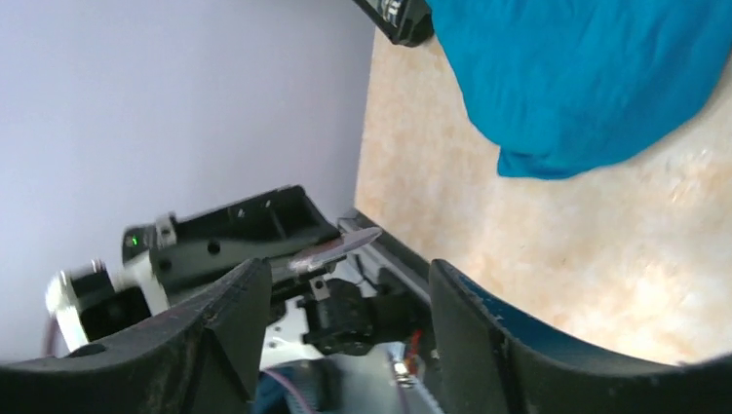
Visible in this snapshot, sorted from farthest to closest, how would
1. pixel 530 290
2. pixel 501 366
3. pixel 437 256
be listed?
pixel 437 256 → pixel 530 290 → pixel 501 366

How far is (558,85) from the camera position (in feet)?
1.075

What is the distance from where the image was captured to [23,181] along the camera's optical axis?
2.004 feet

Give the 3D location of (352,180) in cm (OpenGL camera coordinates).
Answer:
(-2.7, 5.1, -82.2)

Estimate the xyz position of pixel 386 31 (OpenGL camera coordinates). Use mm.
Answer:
(27, 234, -561)

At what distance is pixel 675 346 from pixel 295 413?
2.269 feet

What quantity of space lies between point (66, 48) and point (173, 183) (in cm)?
24.1

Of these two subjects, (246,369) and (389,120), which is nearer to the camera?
(246,369)

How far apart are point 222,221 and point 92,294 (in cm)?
8.4

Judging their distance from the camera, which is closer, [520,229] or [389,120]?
[520,229]

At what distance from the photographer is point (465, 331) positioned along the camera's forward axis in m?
0.094

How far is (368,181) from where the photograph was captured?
28.66 inches

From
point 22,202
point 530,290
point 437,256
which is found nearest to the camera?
point 530,290

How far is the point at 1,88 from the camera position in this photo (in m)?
0.569

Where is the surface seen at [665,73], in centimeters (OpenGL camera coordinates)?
(18.2, 8.1, -25.6)

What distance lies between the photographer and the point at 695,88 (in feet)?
0.841

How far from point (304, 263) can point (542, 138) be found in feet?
0.699

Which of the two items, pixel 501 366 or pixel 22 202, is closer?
pixel 501 366

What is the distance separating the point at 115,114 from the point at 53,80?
89 mm

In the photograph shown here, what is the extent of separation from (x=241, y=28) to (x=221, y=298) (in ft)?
2.193

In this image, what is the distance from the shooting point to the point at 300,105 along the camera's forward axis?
2.428 feet

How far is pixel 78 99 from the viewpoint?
1.998 ft

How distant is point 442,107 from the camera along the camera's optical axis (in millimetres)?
531
